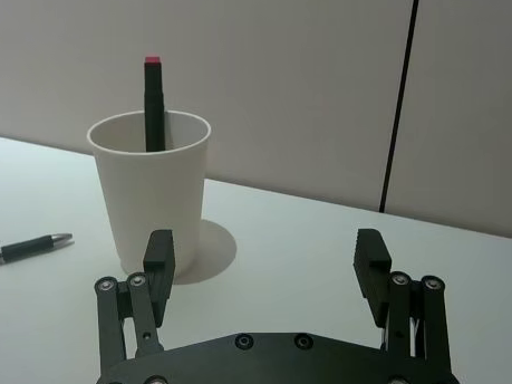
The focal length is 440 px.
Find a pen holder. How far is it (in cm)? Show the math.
Pixel: (152, 190)
Edges: (102, 190), (202, 193)
Apparent size = sqrt((202 - 102)**2 + (193 - 190)**2) = 100 px
True size ~ 6.9 cm
Depth = focal length * true size / apparent size = 440 * 6.9 / 100 = 30.4 cm
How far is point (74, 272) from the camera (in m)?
0.341
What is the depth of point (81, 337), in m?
0.283
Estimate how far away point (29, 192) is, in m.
0.456
